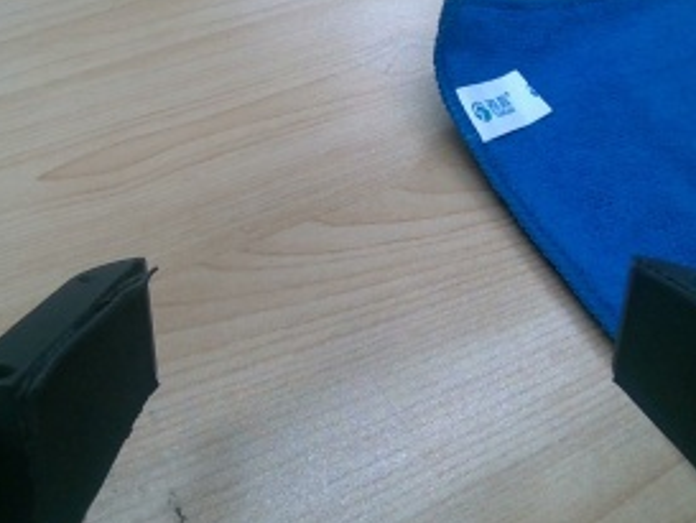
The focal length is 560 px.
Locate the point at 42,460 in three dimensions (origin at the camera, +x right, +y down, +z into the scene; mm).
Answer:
(-35, 23, 62)

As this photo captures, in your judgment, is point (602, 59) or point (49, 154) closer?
point (49, 154)

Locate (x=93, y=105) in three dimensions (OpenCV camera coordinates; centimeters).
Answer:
(-9.1, -5.5, 19.1)

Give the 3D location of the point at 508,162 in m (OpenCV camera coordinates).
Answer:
(0.051, -0.032, 0.178)

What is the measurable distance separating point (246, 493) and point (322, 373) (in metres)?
0.03

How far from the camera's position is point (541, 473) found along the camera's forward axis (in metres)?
0.13

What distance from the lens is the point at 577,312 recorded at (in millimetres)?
154

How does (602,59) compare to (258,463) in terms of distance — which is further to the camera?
(602,59)

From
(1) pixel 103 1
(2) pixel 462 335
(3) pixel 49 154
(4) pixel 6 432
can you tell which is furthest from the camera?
(1) pixel 103 1

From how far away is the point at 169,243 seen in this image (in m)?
0.16

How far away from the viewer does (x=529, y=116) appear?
7.48 inches

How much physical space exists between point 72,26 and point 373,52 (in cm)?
12.2

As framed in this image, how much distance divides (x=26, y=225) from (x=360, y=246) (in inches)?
3.96

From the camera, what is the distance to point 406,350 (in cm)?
14.5

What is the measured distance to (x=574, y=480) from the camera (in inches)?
5.10

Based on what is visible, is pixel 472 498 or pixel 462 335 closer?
pixel 472 498

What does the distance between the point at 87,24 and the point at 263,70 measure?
7.8 cm

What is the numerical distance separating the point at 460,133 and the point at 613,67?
0.08 m

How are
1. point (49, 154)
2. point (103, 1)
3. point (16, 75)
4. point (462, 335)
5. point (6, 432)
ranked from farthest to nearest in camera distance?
point (103, 1) → point (16, 75) → point (49, 154) → point (462, 335) → point (6, 432)

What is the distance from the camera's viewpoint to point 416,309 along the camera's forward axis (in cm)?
15.2

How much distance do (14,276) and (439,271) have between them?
0.396 feet

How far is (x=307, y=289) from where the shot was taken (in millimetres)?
154

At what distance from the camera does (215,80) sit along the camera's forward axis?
0.661ft
